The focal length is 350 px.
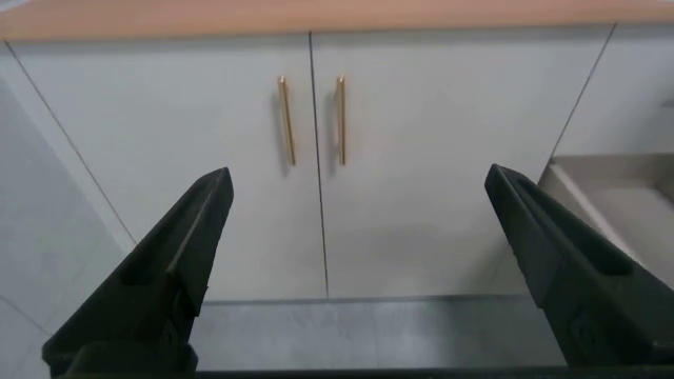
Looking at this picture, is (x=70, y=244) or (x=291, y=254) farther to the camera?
(x=291, y=254)

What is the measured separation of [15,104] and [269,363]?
75.8 cm

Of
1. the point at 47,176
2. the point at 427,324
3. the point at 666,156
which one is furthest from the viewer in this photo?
the point at 427,324

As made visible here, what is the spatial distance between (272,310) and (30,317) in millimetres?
584

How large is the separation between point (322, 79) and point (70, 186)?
1.576 ft

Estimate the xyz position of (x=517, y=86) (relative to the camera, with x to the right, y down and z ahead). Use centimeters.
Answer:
(26.9, -16.1, 50.6)

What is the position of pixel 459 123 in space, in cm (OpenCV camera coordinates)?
(19.6, -11.4, 54.7)

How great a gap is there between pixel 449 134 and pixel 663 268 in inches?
20.07

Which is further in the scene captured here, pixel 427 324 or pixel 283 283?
pixel 427 324

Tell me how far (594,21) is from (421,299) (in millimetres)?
793

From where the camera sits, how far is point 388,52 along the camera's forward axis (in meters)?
0.463

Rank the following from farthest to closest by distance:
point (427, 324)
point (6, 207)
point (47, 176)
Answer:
point (427, 324)
point (47, 176)
point (6, 207)

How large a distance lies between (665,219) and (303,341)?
0.911 m

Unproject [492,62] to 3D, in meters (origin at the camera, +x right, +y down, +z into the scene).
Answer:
(0.219, -0.187, 0.478)

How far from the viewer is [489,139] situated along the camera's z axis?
0.570 meters

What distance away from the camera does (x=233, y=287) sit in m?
0.848

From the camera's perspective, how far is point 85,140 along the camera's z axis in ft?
1.776

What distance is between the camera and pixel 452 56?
1.542ft

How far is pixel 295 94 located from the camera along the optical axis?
50.2 centimetres

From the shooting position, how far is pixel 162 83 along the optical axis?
48.2cm

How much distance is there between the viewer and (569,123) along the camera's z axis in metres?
0.556

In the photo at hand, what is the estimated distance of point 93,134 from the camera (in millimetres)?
533

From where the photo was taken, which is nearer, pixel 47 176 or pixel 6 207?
pixel 6 207
